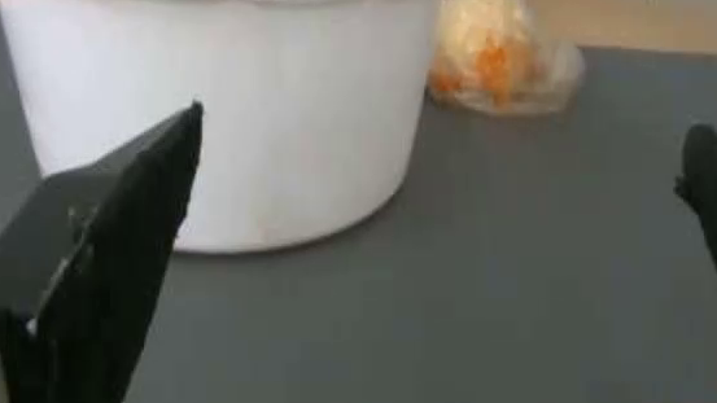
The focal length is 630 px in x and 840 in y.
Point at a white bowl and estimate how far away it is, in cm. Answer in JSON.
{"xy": [283, 14], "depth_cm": 23.6}
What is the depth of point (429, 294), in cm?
27.1
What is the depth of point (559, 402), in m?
0.230
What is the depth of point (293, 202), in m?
0.277
